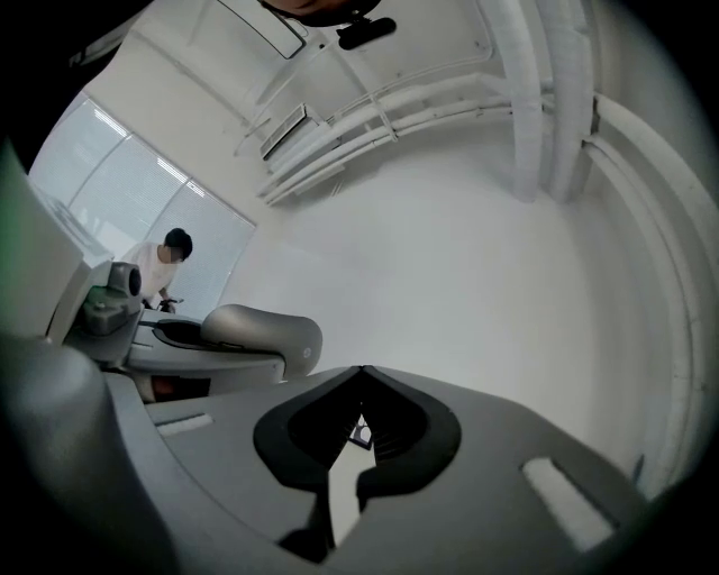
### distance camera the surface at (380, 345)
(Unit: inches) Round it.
31

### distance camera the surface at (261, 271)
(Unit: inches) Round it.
79

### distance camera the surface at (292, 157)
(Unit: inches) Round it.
59

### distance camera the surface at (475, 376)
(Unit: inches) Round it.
20

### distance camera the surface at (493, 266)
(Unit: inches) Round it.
25

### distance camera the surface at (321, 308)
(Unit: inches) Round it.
43

